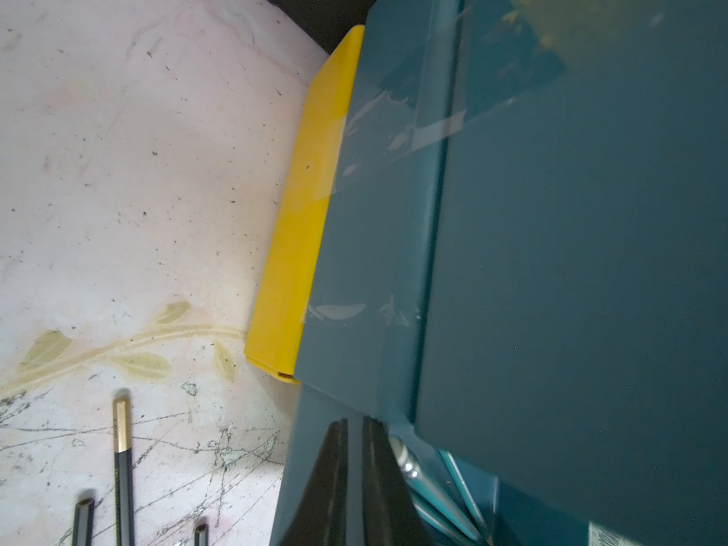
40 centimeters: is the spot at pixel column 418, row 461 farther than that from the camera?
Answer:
no
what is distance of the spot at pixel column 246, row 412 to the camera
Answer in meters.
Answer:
Looks like 0.206 meters.
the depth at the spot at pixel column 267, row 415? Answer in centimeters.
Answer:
The camera is 21.5 centimeters from the spot at pixel column 267, row 415.
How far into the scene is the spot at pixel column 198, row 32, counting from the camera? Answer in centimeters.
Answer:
Depth: 20.3 centimeters.
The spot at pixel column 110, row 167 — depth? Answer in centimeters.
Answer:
Maybe 17.0 centimeters.
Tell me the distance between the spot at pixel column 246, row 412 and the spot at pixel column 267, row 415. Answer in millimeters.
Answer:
Straight line: 15 millimeters.
